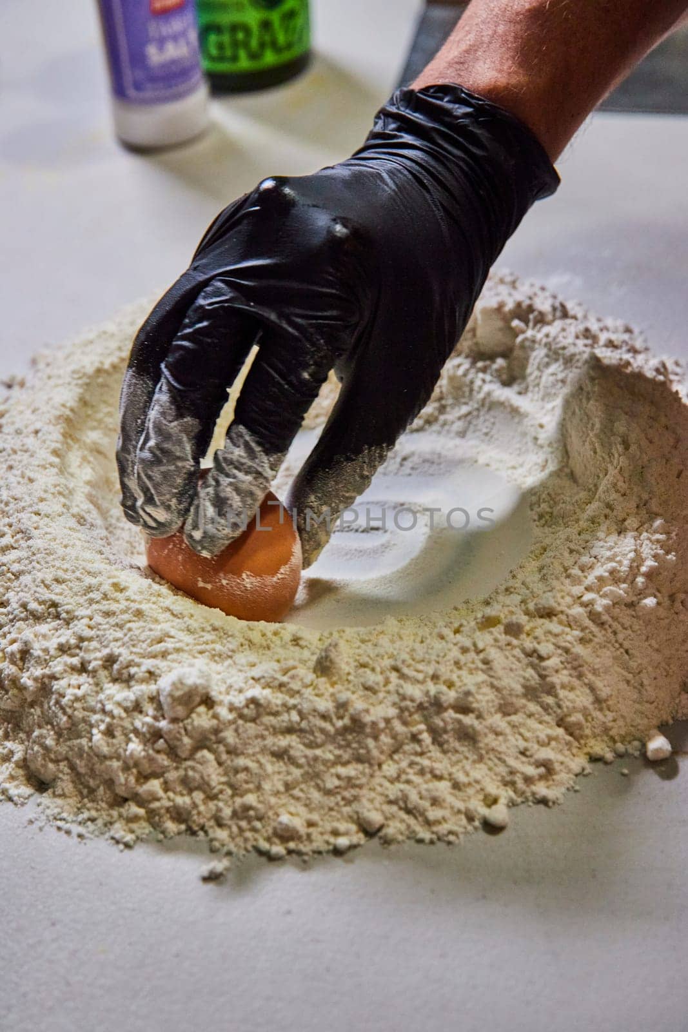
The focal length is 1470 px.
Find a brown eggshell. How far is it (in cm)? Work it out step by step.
Location: (238, 567)
Opposite edges: (151, 569), (300, 562)
Apparent span = sqrt((300 - 151)^2 + (569 - 562)^2) = 149 px
Real span ≈ 5.1 cm
Distance = focal length * real span / apparent span = 1470 * 5.1 / 149 = 50.3 cm
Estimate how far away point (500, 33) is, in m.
0.534
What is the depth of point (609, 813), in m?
0.457
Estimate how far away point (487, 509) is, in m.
0.561
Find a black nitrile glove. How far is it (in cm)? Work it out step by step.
Location: (324, 313)
Opposite edges: (138, 524), (501, 111)
Apparent span = sqrt((501 - 138)^2 + (524 - 111)^2) = 550 px
Real span ≈ 18.2 cm
Distance = focal length * real span / apparent span = 1470 * 18.2 / 550 = 48.6 cm
